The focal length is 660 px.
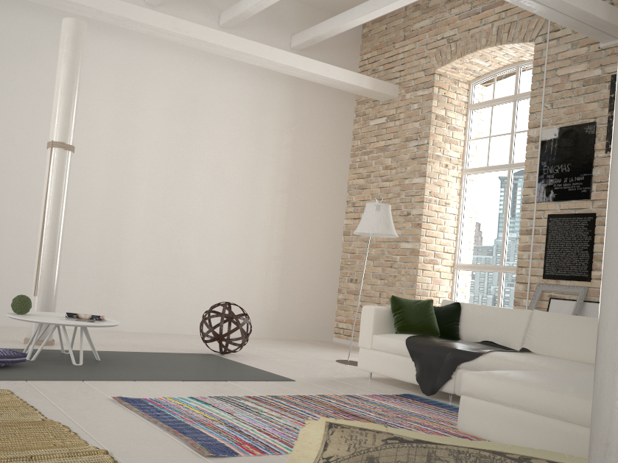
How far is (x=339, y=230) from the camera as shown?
32.4ft

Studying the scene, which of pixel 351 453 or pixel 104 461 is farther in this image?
pixel 351 453

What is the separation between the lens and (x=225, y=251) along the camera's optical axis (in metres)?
8.73

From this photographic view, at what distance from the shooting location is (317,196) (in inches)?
380

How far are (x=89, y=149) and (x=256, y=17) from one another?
306 cm

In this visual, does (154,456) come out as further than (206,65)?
No

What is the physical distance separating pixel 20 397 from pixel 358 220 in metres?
6.62

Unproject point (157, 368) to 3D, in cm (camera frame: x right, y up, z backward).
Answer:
(-123, -112, -522)

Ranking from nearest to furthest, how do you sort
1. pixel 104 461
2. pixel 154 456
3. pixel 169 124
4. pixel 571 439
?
pixel 104 461 → pixel 154 456 → pixel 571 439 → pixel 169 124

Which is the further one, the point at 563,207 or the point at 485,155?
the point at 485,155

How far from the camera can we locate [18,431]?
2896mm

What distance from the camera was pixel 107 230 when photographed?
7749 mm

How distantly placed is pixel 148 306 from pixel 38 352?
3.19 m

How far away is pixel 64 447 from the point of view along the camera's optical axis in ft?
9.04

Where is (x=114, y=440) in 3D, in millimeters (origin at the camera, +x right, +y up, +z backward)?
(-911, -984, -2982)

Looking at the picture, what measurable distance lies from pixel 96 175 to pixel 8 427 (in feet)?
16.8

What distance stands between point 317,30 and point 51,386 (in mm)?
6302

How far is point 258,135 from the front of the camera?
29.7 ft

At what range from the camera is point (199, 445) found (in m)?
3.04

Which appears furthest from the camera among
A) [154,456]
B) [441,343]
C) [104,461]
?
[441,343]

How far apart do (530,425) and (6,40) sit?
656cm

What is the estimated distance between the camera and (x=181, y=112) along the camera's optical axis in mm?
8353

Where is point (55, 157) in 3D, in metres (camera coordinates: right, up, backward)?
(-2.37, 0.70, -5.94)
